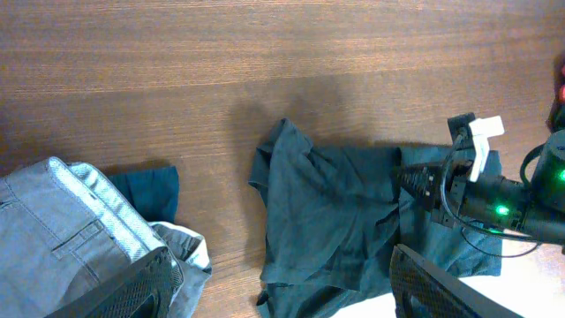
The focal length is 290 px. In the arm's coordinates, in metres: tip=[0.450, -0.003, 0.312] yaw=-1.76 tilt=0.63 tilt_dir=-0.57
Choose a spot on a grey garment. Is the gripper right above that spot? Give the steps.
Grey garment: at (75, 233)
Where the gripper would land: (222, 210)
Gap right in the picture ≈ -0.148 m
Gap up in the picture ≈ -0.018 m
Picture right, in the arm's axes = (cos(yaw), sin(yaw)) = (cos(-1.76), sin(-1.76)) = (-0.188, -0.982)
Picture up, in the arm's axes = (-sin(yaw), cos(yaw)) = (0.982, -0.188)
Move = gap right × picture right + gap up × picture up = -0.148 × (-0.188, -0.982) + (-0.018) × (0.982, -0.188) = (0.010, 0.149) m
Target = tip + move = (0.450, -0.003) + (0.010, 0.149) = (0.460, 0.146) m
Length of the move = √(0.010² + 0.149²) = 0.149 m
Lined up (within 0.02 m)? 0.149 ≥ 0.02, so no
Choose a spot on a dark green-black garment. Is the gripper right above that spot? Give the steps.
Dark green-black garment: at (342, 216)
Where the gripper would land: (222, 210)
Gap right in the picture ≈ 0.172 m
Gap up in the picture ≈ -0.008 m
Picture right, in the arm's axes = (cos(yaw), sin(yaw)) = (cos(-1.76), sin(-1.76)) = (-0.188, -0.982)
Picture up, in the arm's axes = (-sin(yaw), cos(yaw)) = (0.982, -0.188)
Move = gap right × picture right + gap up × picture up = 0.172 × (-0.188, -0.982) + (-0.008) × (0.982, -0.188) = (-0.040, -0.167) m
Target = tip + move = (0.450, -0.003) + (-0.040, -0.167) = (0.410, -0.170) m
Length of the move = √((-0.040)² + (-0.167)²) = 0.172 m
Lined up (within 0.02 m)? 0.172 ≥ 0.02, so no
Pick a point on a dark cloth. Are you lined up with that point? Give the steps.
Dark cloth: at (147, 186)
Where the gripper would land: (222, 210)
Gap right in the picture ≈ -0.096 m
Gap up in the picture ≈ 0.032 m
Picture right, in the arm's axes = (cos(yaw), sin(yaw)) = (cos(-1.76), sin(-1.76)) = (-0.188, -0.982)
Picture up, in the arm's axes = (-sin(yaw), cos(yaw)) = (0.982, -0.188)
Move = gap right × picture right + gap up × picture up = -0.096 × (-0.188, -0.982) + 0.032 × (0.982, -0.188) = (0.049, 0.088) m
Target = tip + move = (0.450, -0.003) + (0.049, 0.088) = (0.499, 0.085) m
Length of the move = √(0.049² + 0.088²) = 0.101 m
Lined up (within 0.02 m)? 0.101 ≥ 0.02, so no
